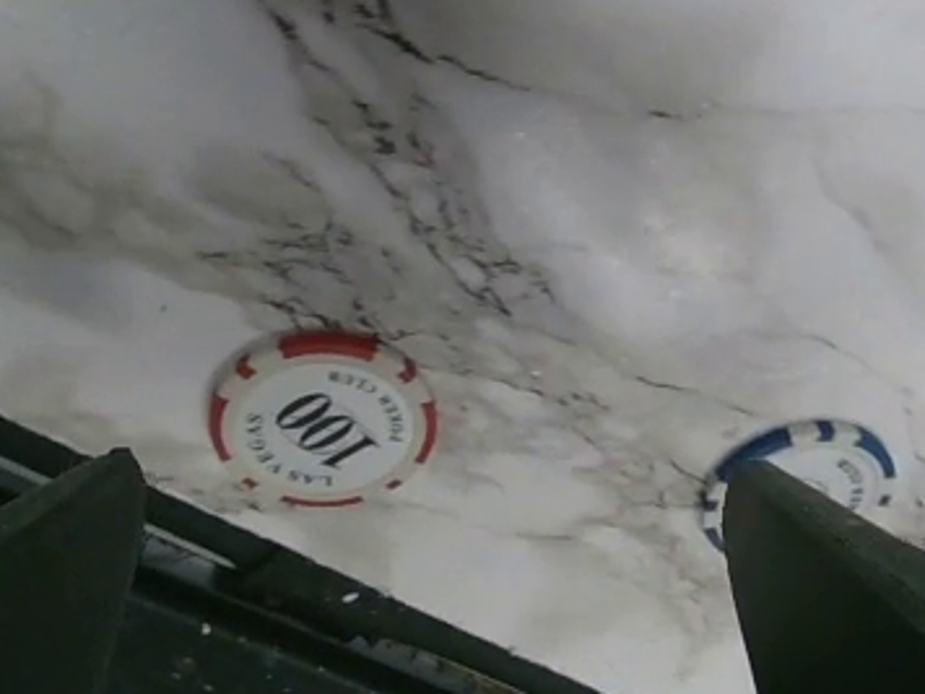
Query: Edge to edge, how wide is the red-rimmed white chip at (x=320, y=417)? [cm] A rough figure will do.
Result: 4
